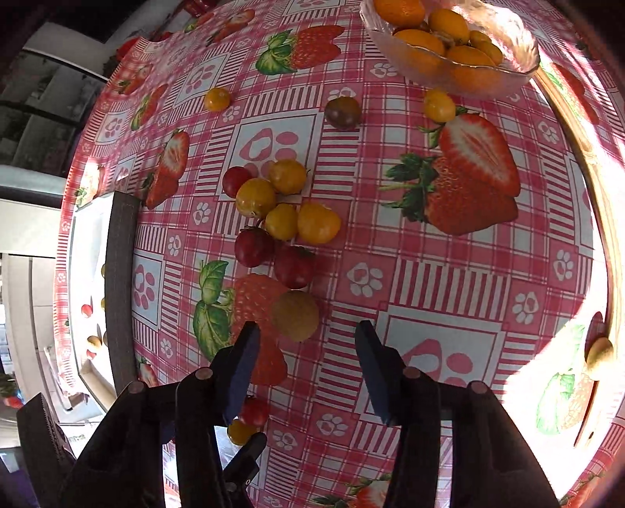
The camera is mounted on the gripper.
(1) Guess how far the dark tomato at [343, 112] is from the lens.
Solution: I'd estimate 4.6in.
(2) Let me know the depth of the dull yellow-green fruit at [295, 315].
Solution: Maybe 4.6in.
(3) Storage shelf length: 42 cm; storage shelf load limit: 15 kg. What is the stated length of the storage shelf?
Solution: The stated length of the storage shelf is 42 cm.
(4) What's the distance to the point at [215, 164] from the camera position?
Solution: The depth is 6.7in.
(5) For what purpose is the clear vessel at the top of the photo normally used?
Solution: Holding or serving food
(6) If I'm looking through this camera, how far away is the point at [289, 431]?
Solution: Roughly 5.4in from the viewpoint.
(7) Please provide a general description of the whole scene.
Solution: A table is covered with a red and white checked cloth printed with strawberries, and small round fruits or tomatoes in red, yellow and brown are scattered across it. A clear bowl holding orange and yellow fruit stands at the top, and a shallow tray with a dark edge lies on the left. Black gripper fingers reach in from the bottom of the view.
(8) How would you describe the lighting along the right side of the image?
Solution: Very bright and overexposed
